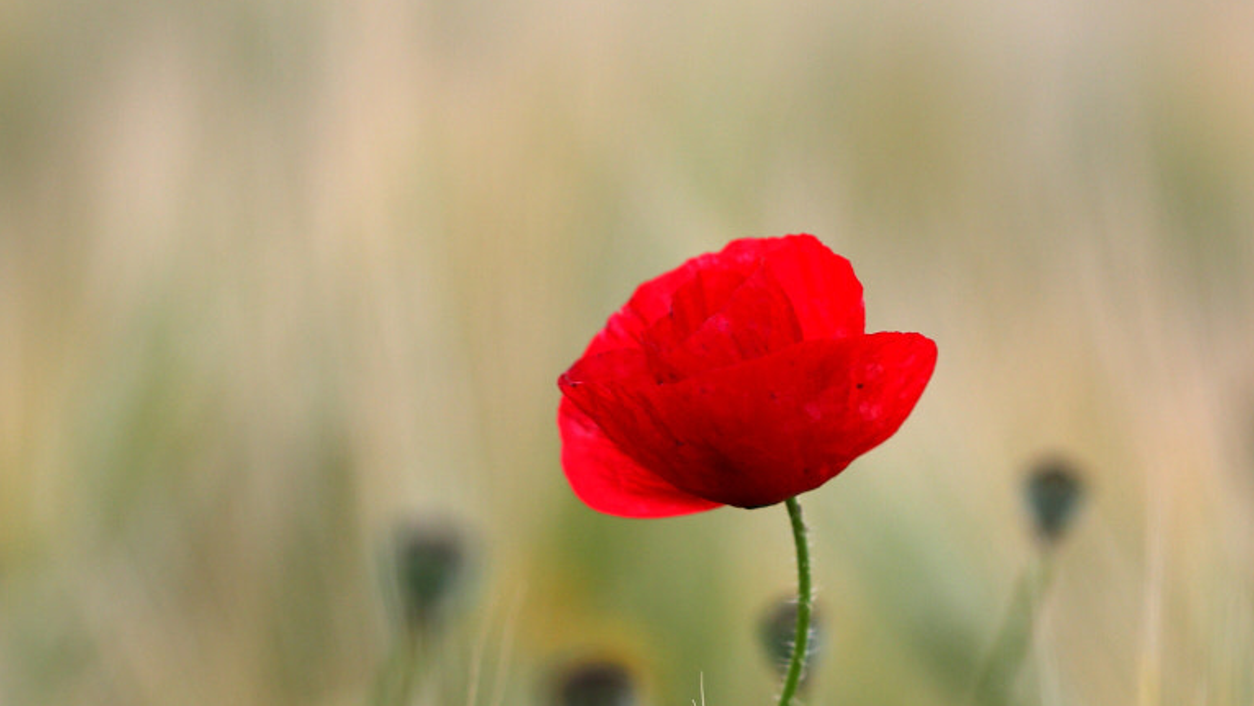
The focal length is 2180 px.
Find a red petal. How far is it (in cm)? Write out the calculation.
Pixel: (763, 413)
Endpoints: (606, 436), (929, 382)
Apparent size = sqrt((929 - 606)^2 + (436 - 382)^2) = 327 px
Real size: about 4.5 cm
Distance from the camera = focal length * real size / apparent size = 2180 * 4.5 / 327 = 30.0 cm
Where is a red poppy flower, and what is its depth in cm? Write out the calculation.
Pixel: (734, 384)
Endpoints: (565, 446), (922, 336)
Apparent size = sqrt((922 - 565)^2 + (446 - 336)^2) = 374 px
Real size: about 5.3 cm
Distance from the camera = focal length * real size / apparent size = 2180 * 5.3 / 374 = 30.9 cm
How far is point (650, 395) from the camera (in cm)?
30.3
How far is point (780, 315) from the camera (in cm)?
31.4
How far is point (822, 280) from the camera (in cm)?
31.1
